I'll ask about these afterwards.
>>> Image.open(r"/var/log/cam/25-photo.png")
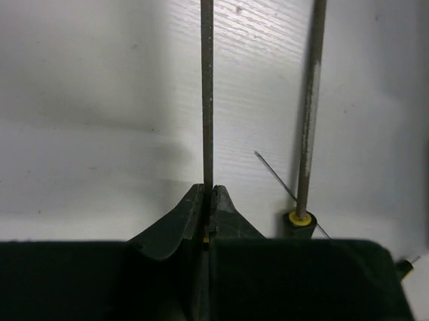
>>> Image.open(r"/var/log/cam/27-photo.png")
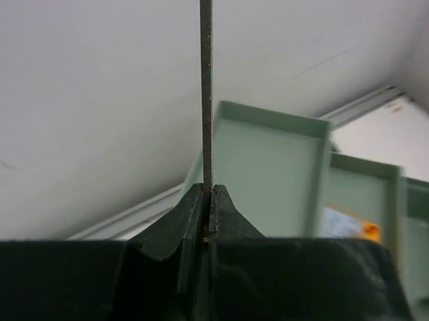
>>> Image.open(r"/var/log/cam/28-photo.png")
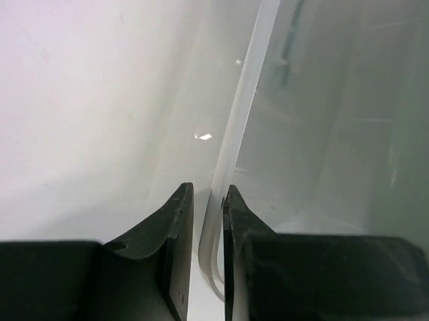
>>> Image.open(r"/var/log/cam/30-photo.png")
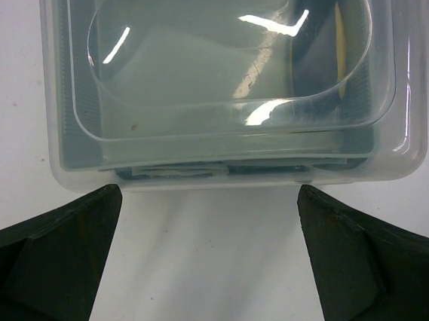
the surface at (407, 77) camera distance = 0.316 meters
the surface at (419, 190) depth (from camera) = 0.319 meters
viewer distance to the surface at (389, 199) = 0.323 meters
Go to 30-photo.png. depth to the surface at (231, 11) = 0.308 meters
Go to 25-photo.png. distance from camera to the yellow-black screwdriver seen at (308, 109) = 0.185 meters
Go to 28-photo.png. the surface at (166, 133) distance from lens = 0.328 meters
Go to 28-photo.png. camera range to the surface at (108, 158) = 0.317 meters
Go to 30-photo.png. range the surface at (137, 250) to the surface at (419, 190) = 0.329 meters
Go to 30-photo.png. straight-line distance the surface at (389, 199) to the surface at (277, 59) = 0.196 meters
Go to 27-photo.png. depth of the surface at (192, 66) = 0.440 meters
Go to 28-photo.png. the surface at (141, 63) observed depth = 0.326 meters
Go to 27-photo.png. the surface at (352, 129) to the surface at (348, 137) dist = 0.029 meters
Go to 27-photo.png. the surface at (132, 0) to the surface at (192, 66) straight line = 0.131 meters
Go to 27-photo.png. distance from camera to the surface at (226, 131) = 0.439 meters
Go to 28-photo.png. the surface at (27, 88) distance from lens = 0.306 meters
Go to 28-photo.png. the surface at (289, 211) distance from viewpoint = 0.342 meters
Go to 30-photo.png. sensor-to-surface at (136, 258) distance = 0.363 meters
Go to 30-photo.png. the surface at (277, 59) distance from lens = 0.313 meters
